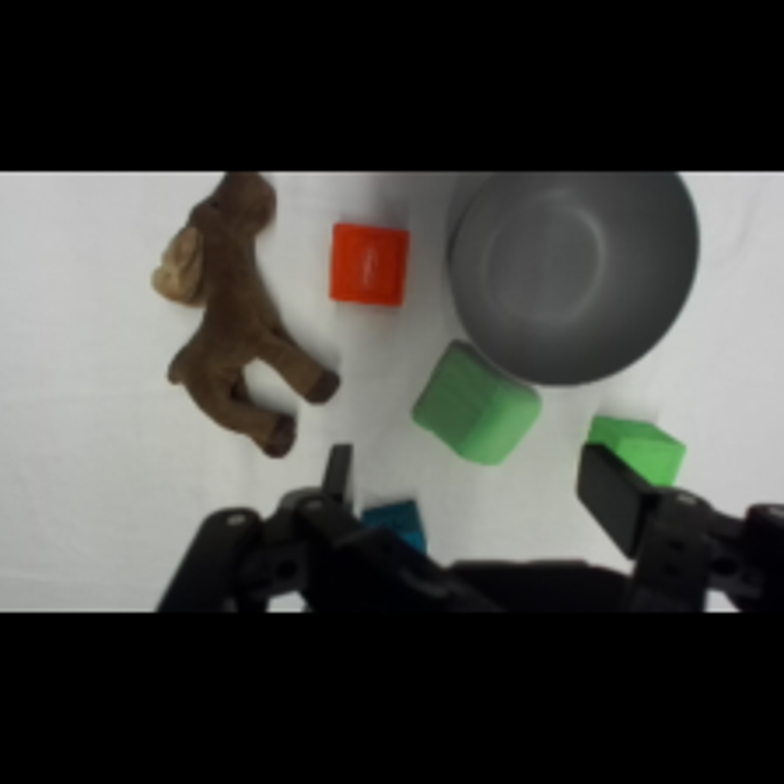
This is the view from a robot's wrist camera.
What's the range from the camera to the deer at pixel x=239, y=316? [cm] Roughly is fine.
32 cm
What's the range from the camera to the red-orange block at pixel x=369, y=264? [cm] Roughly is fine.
31 cm
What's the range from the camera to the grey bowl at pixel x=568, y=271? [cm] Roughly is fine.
36 cm
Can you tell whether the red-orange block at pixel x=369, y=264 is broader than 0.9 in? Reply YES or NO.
YES
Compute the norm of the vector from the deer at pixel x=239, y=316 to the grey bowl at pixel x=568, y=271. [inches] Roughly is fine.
11 in
